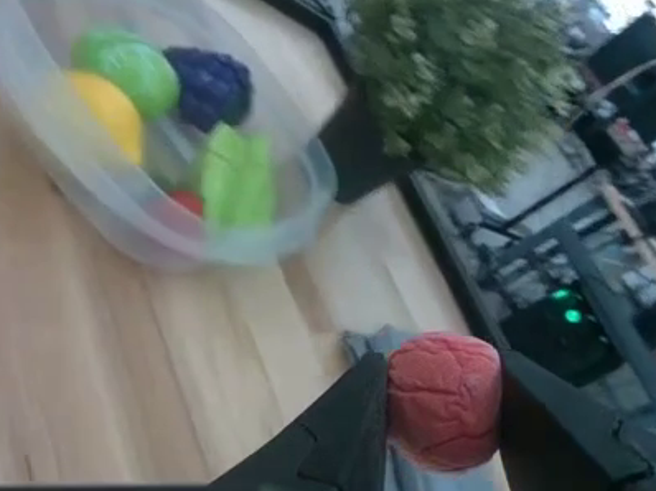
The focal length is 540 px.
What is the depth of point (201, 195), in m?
0.261
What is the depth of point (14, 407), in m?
0.187
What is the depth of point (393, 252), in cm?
48.0
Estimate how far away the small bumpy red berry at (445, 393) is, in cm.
9.9
